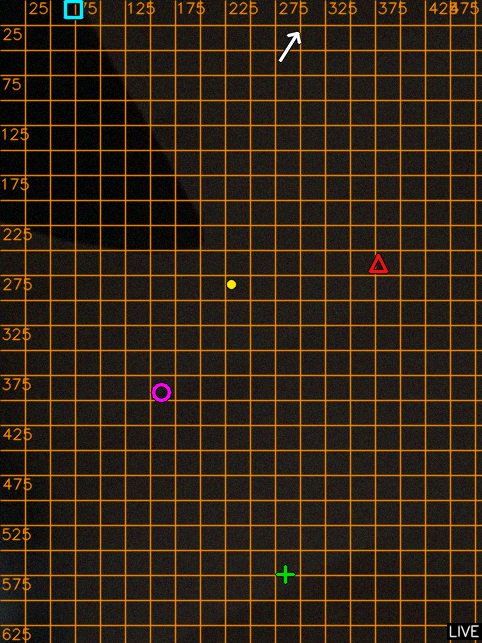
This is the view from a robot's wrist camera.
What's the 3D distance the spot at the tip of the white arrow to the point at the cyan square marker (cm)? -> 24.3
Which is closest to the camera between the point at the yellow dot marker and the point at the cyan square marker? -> point at the cyan square marker
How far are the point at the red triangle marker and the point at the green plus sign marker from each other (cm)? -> 13.2
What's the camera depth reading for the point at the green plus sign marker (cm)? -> 29.3
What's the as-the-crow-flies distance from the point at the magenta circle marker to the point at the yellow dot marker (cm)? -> 5.0
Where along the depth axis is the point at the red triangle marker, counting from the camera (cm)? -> 30.4
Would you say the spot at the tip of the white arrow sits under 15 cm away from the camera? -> No
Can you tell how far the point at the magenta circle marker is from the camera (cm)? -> 28.5
